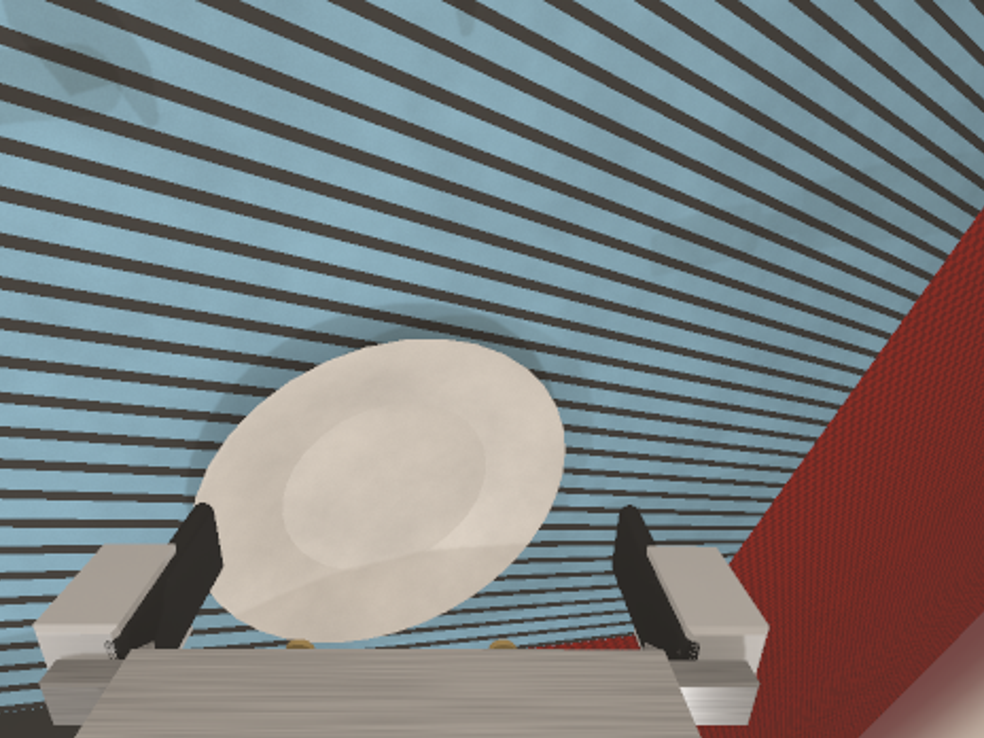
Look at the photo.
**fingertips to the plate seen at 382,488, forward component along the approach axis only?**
17.9cm.

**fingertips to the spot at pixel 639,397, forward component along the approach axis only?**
24.7cm.

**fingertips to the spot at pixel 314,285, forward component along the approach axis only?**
15.0cm.

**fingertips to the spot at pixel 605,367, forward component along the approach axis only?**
22.9cm.

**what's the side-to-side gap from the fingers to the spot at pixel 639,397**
13.4cm to the right.

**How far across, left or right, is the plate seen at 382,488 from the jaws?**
3.3cm to the left.

